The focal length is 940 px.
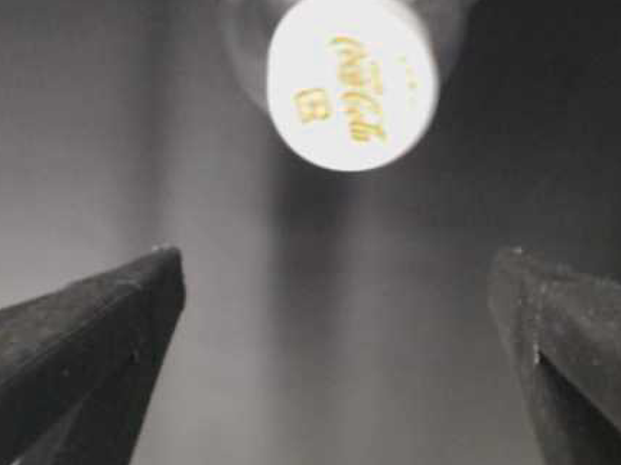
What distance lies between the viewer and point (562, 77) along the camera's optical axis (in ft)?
1.184

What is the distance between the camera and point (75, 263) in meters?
0.400

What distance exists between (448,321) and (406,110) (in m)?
0.236

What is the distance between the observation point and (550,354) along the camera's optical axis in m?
0.126

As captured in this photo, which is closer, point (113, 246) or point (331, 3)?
point (331, 3)

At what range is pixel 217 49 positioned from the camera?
1.194 ft

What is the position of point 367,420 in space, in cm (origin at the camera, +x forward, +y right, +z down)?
(42.0, 2.6, 8.5)

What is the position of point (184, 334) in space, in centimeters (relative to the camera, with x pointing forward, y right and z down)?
(40.8, -5.5, 4.4)

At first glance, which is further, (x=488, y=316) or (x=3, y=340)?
(x=488, y=316)

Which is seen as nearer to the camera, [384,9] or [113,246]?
[384,9]

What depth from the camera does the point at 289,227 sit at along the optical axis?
1.275 ft

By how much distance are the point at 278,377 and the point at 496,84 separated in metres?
0.158

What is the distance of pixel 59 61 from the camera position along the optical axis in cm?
36.9

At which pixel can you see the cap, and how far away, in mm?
(351, 77), 175 mm

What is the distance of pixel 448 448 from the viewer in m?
0.424

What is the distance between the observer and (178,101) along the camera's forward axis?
0.372 meters

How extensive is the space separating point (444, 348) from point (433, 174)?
8.0 cm

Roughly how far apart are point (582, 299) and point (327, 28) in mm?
79
